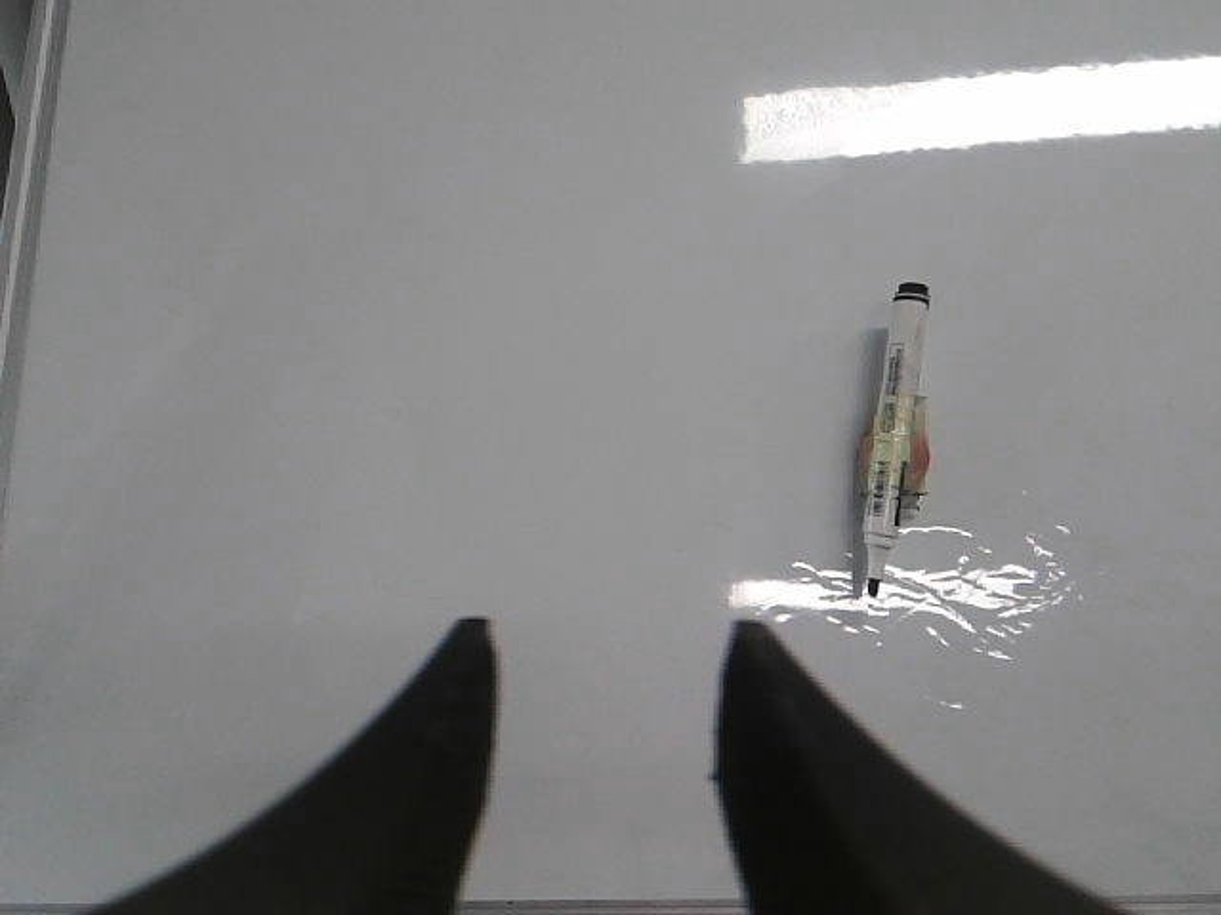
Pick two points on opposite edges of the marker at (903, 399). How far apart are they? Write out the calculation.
Actual size ≈ 12.2 cm
Edge pixels: (888, 555), (915, 282)
Size in pixels = √((915 − 888)² + (555 − 282)²) = 274 px
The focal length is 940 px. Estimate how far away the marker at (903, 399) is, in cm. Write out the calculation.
Distance = focal length × actual size ÷ size in pixels = 940 × 12.2 ÷ 274 = 41.9 cm
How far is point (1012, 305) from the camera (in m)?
0.437
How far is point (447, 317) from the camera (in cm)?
45.2
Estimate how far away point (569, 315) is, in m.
0.448
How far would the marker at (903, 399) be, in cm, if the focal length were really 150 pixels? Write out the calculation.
Distance = focal length × actual size ÷ size in pixels = 150 × 12.2 ÷ 274 = 6.7 cm
